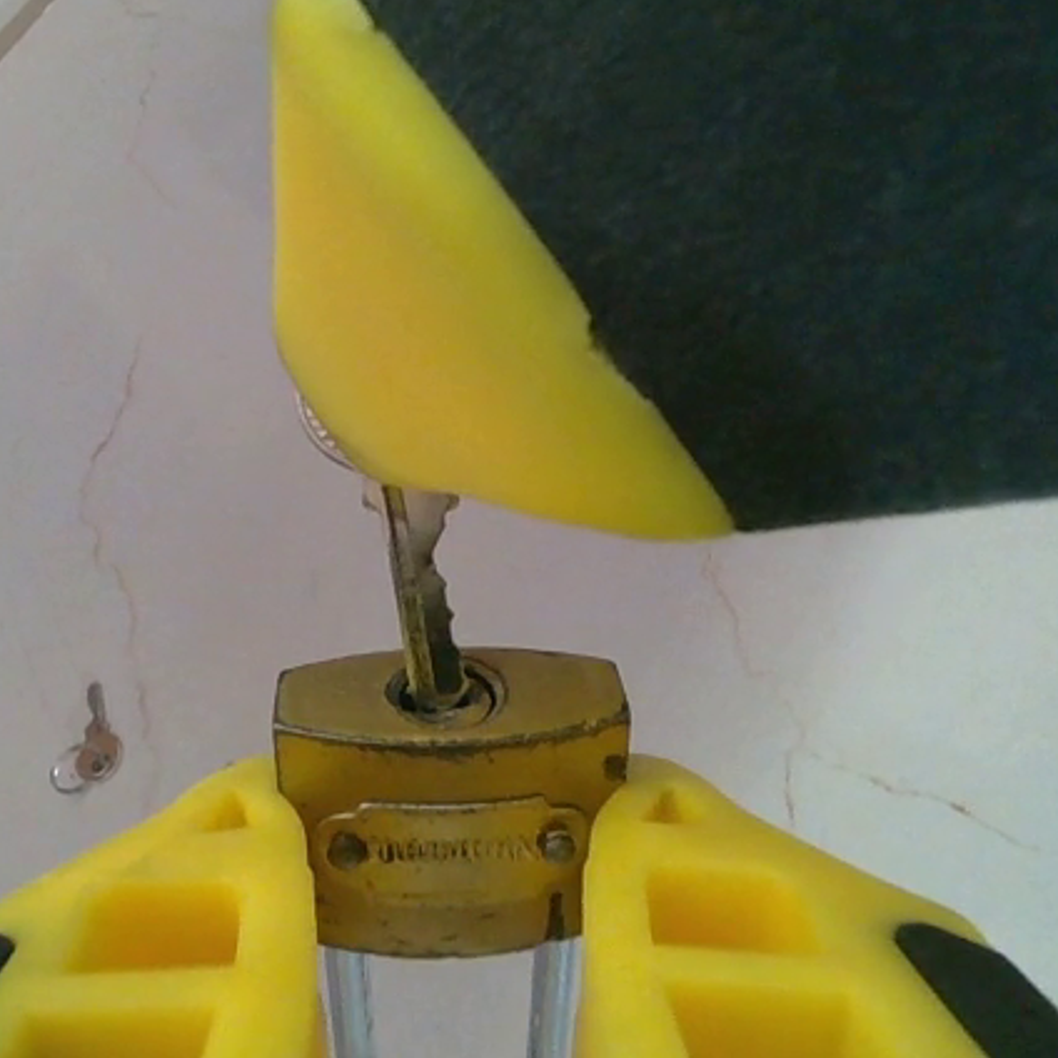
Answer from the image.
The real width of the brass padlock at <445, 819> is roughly 2.6 centimeters.
